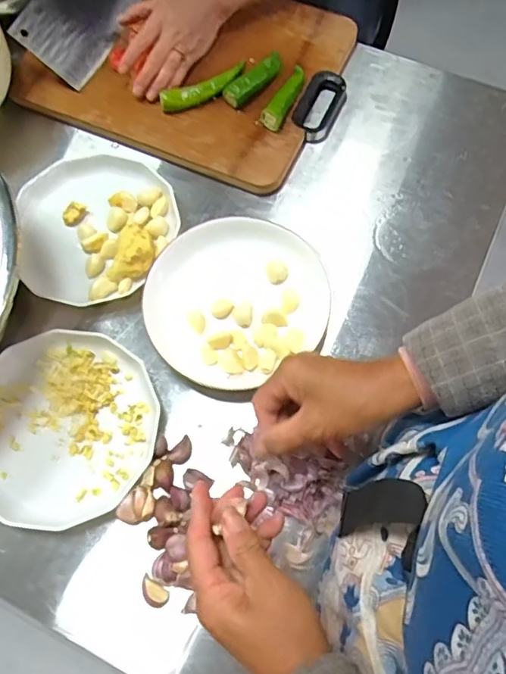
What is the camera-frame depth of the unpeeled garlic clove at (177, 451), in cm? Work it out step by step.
Edges: (167, 459), (189, 438)
True size parallel to the image plane ≈ 3.1 cm
Size in pixels = √((189 − 167)² + (459 − 438)²) = 30 px
Focal length ≈ 530 px
Depth = focal length × true size / size in pixels = 530 × 3.1 / 30 = 54.8 cm
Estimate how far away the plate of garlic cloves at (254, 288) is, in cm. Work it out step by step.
Edges: (142, 304), (331, 304)
True size parallel to the image plane ≈ 20.6 cm
Size in pixels = 331 − 142 = 189 px
Depth = focal length × true size / size in pixels = 530 × 20.6 / 189 = 57.8 cm
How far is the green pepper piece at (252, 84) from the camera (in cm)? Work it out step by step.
Edges: (226, 103), (281, 59)
True size parallel to the image plane ≈ 9.0 cm
Size in pixels = √((281 − 226)² + (103 − 59)²) = 70 px
Depth = focal length × true size / size in pixels = 530 × 9.0 / 70 = 68.1 cm
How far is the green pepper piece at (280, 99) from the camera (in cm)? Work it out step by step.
Edges: (300, 66), (266, 128)
True size parallel to the image plane ≈ 9.0 cm
Size in pixels = √((300 − 266)² + (128 − 66)²) = 71 px
Depth = focal length × true size / size in pixels = 530 × 9.0 / 71 = 67.2 cm
